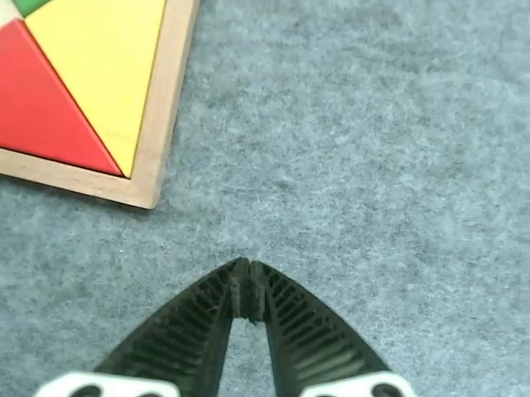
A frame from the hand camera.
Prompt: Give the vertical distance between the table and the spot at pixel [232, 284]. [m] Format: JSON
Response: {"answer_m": 0.047}

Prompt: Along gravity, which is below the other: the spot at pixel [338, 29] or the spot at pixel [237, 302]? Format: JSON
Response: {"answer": "spot at pixel [338, 29]"}

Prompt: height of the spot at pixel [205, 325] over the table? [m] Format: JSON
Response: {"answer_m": 0.068}

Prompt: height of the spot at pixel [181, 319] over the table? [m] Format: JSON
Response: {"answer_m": 0.067}

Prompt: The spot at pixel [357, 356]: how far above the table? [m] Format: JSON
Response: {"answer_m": 0.079}

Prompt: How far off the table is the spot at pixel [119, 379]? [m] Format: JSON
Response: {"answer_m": 0.090}

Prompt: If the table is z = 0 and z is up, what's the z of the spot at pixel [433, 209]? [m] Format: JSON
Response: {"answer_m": 0.000}

